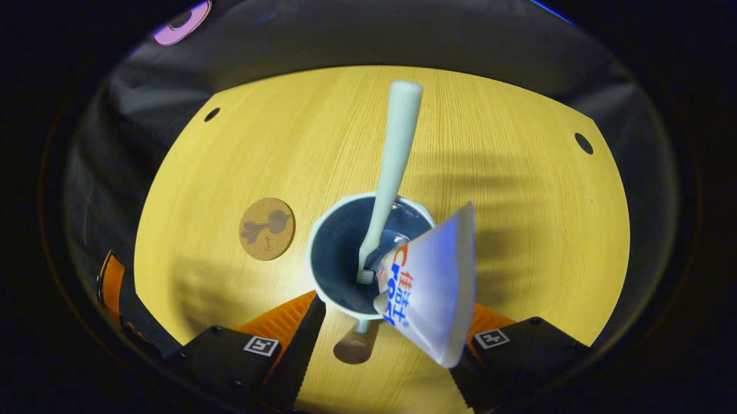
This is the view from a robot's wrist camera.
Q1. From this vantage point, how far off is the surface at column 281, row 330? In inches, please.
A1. Maybe 3.2 inches.

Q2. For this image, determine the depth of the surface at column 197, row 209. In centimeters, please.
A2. I'd estimate 25.5 centimeters.

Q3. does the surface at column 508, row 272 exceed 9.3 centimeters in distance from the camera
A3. Yes

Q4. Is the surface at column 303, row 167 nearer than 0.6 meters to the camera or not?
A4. Yes

